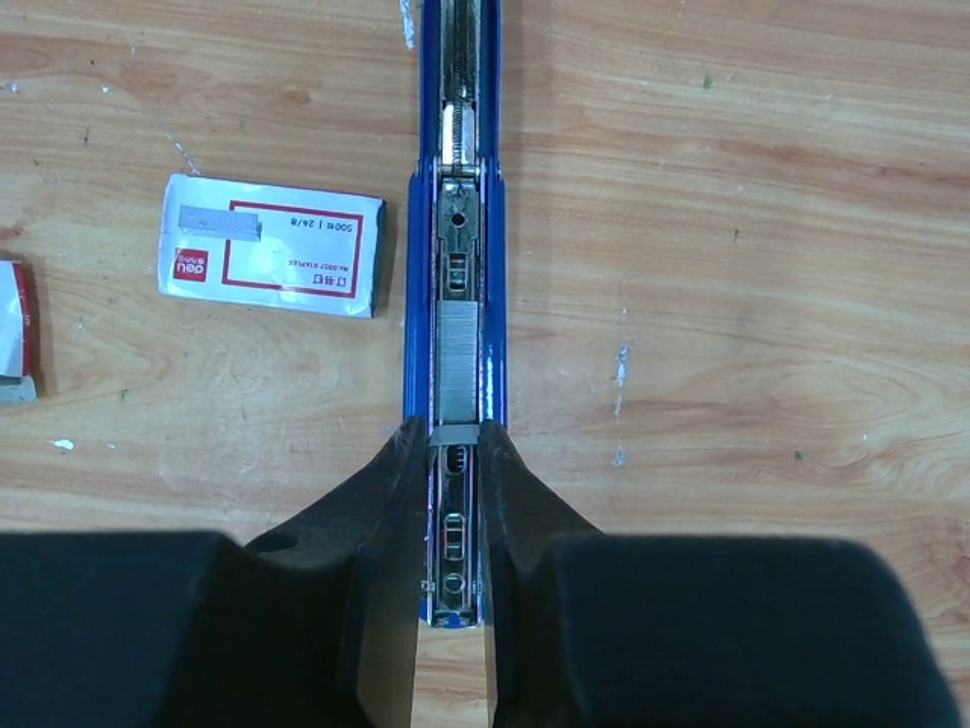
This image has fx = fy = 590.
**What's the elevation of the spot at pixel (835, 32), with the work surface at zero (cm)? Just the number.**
0.0

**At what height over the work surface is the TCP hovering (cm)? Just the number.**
5.4

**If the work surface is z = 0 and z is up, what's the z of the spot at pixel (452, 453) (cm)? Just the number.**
3.3

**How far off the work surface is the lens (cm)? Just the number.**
20.3

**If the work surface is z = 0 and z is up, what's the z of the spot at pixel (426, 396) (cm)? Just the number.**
2.3

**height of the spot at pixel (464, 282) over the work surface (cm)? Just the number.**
2.8

